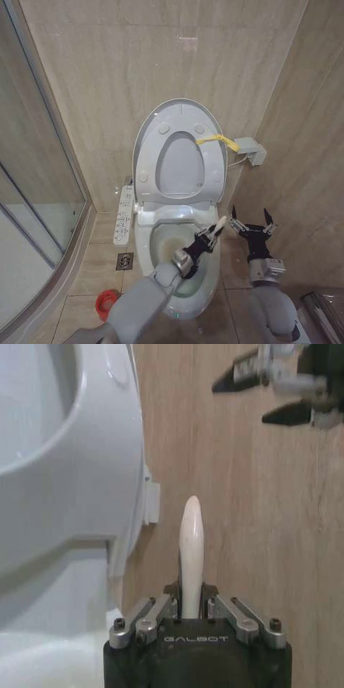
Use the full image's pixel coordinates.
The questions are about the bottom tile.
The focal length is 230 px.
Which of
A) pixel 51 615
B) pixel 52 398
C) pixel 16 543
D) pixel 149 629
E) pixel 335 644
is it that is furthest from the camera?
pixel 335 644

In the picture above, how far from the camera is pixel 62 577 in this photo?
0.879 ft

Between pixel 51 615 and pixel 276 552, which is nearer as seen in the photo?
pixel 51 615

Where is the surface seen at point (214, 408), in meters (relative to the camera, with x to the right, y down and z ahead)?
(0.112, -0.209, 0.595)

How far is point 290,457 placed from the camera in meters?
0.476

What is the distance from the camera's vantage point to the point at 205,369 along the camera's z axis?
0.620 meters

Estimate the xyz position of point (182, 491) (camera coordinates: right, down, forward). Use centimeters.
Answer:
(3.1, -5.2, 64.4)

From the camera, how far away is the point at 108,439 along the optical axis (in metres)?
0.273

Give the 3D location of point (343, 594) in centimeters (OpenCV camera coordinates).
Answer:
(32.0, 10.9, 41.1)

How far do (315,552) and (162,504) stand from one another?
1.310 feet

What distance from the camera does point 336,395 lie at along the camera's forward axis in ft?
0.638

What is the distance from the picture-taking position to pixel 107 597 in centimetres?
31.0

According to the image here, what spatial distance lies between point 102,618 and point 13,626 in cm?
9.4

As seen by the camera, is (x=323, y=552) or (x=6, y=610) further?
(x=323, y=552)

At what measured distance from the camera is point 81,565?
0.928ft

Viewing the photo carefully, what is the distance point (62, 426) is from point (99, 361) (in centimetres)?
8.3

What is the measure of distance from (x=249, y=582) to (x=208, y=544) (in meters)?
0.122

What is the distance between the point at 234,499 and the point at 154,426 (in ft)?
1.069

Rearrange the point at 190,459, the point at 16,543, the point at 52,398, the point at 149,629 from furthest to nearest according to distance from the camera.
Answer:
the point at 190,459
the point at 52,398
the point at 16,543
the point at 149,629

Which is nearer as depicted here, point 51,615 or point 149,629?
point 149,629

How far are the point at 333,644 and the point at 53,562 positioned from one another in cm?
48.5

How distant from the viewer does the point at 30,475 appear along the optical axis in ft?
0.705

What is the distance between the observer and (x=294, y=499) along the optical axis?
468 millimetres
